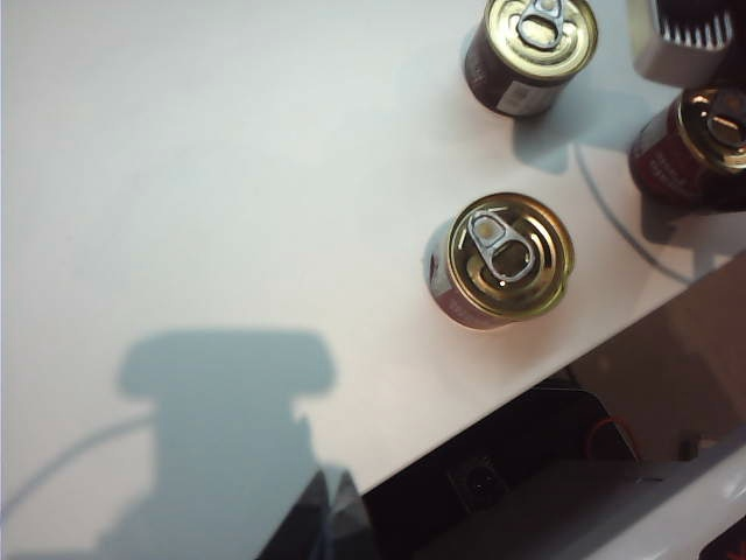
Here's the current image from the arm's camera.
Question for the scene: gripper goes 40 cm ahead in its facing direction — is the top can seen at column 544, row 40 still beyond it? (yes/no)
No.

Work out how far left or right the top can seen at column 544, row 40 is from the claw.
To be in line with the top can seen at column 544, row 40, the fingertips should slide 8.1 cm to the right.

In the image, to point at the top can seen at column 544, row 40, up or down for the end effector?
In the camera picture, the vertical way to aim at the top can seen at column 544, row 40 is up.

